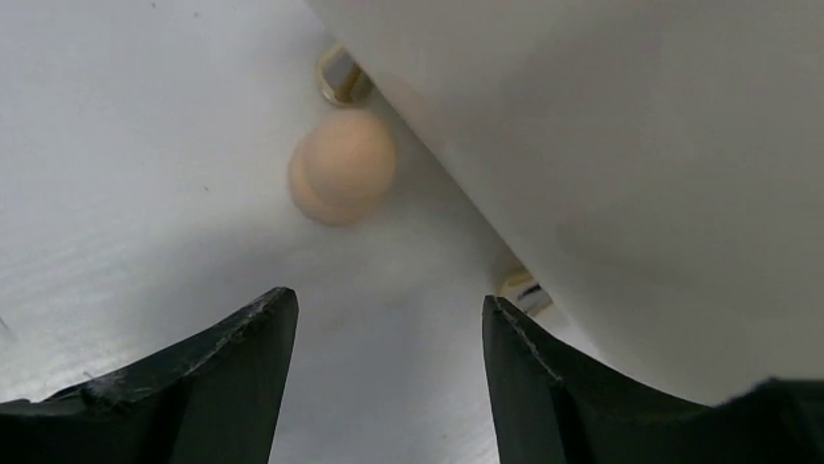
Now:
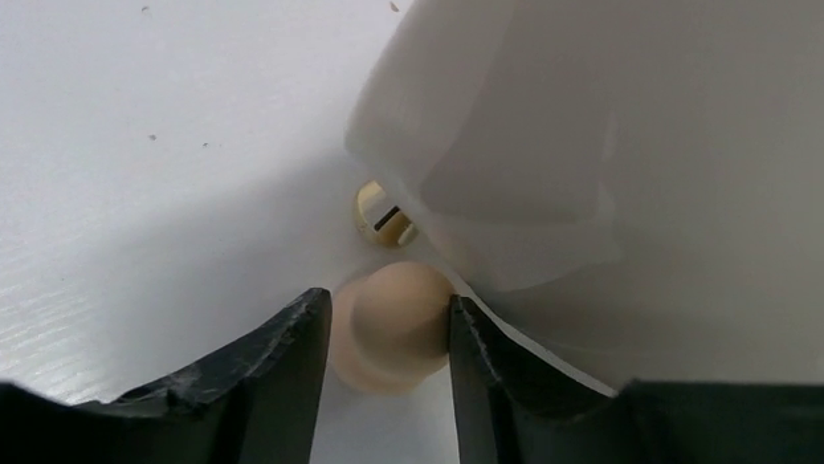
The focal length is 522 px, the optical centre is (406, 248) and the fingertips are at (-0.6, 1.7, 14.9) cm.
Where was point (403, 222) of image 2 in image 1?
[357, 75]
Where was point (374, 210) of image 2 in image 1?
[333, 69]
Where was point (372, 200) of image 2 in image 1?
[333, 60]
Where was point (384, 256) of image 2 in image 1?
[339, 112]
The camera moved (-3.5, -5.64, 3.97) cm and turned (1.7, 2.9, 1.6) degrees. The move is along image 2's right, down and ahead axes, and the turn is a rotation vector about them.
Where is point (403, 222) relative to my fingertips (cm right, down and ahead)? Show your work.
Match in image 1: (357, 75)
Lens distortion: small
With the camera's turn undone = (357, 75) rotated by (-1.7, -2.9, -1.6) degrees = (326, 93)
Disparity in y = 93 − 222 = -129 px
Pixels from centre = 93 − 248 = -155 px
Depth = (focal length × move down − pixels from centre × move ahead) / disparity = (522 × (-5.64) − (-155) × 3.97) / (-129) = (-2944.08 − (-615.35)) / (-129) = -2328.73 / (-129) = 18.1 cm
Right of the camera = (x − centre x) × depth / focal length = (403 − 406) × 18.1 / 522 = -0.1 cm
Down from the camera = (y − centre y) × depth / focal length = (222 − 248) × 18.1 / 522 = -0.9 cm
From the fingertips = (right, down, depth) − fingertips = (-0.1, -0.9, 18.1) − (-0.6, 1.7, 14.9) = (0.5, -2.6, 3.2) cm
Between the fingers? no
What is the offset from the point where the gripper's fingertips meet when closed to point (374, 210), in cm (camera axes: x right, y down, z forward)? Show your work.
Match in image 1: (333, 69)
Lens distortion: small
With the camera's turn undone = (333, 69) rotated by (-1.7, -2.9, -1.6) degrees = (302, 87)
Disparity in y = 87 − 210 = -123 px
Pixels from centre = 87 − 248 = -161 px
Depth = (focal length × move down − pixels from centre × move ahead) / disparity = (522 × (-5.64) − (-161) × 3.97) / (-123) = (-2944.08 − (-639.17)) / (-123) = -2304.91 / (-123) = 18.7 cm
Right of the camera = (x − centre x) × depth / focal length = (374 − 406) × 18.7 / 522 = -1.1 cm
Down from the camera = (y − centre y) × depth / focal length = (210 − 248) × 18.7 / 522 = -1.4 cm
From the fingertips = (right, down, depth) − fingertips = (-1.1, -1.4, 18.7) − (-0.6, 1.7, 14.9) = (-0.5, -3.1, 3.8) cm
Between the fingers? no
